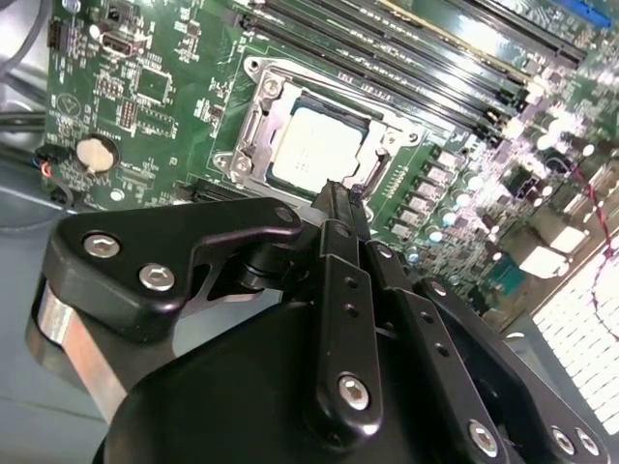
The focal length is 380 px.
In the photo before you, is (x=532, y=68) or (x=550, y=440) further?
(x=532, y=68)

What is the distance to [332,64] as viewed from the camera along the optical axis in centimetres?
19.0

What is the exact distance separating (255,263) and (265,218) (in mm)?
13

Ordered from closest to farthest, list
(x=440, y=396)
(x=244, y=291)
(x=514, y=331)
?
(x=440, y=396), (x=244, y=291), (x=514, y=331)

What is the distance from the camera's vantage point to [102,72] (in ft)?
0.639

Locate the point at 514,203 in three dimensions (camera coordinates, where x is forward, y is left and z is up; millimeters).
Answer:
(236, -128, 16)

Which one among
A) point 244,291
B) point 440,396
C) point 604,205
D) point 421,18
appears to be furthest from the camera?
point 604,205

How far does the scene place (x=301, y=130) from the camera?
0.203 meters

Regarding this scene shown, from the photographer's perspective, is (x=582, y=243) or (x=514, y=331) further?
(x=514, y=331)

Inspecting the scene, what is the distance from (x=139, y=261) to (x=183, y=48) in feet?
0.504

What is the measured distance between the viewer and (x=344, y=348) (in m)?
0.071

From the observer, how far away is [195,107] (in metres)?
0.204

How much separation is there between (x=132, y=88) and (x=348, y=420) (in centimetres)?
20.0

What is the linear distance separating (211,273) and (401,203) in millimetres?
164

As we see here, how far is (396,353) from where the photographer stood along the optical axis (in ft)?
0.285

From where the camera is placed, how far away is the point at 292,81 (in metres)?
0.193

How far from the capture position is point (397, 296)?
0.320 feet

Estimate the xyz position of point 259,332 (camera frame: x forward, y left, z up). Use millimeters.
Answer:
(76, 10, -20)

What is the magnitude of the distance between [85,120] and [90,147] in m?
0.015

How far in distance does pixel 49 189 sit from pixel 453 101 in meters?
0.236

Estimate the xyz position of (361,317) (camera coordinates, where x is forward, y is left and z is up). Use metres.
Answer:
(0.081, -0.011, -0.019)

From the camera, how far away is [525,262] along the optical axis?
0.737ft

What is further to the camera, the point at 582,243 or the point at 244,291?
the point at 582,243
